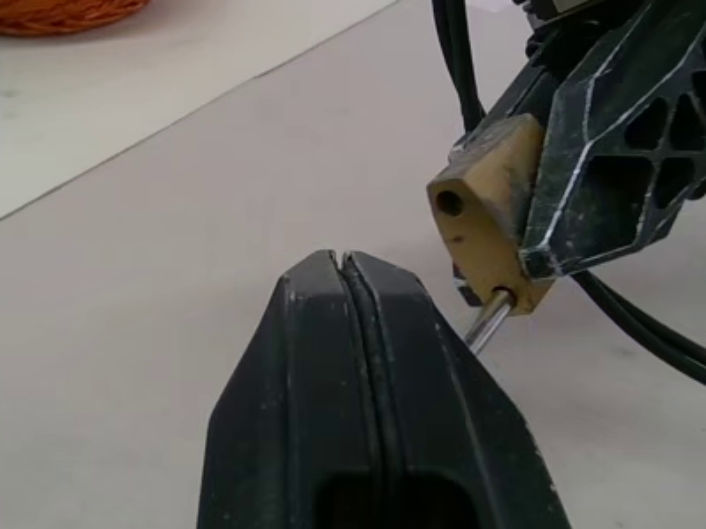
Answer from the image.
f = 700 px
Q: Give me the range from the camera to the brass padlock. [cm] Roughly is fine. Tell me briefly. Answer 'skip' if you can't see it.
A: Close to 10 cm.
